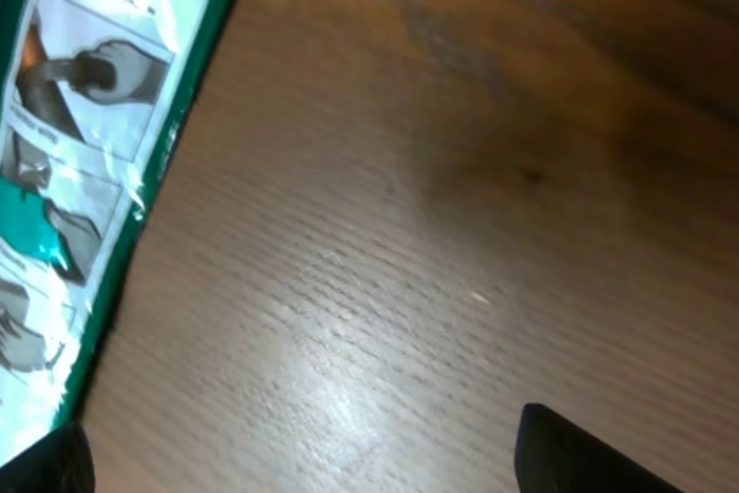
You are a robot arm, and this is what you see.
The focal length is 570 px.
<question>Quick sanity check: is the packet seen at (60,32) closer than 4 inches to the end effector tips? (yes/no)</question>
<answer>no</answer>
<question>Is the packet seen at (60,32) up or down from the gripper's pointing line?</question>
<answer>up</answer>
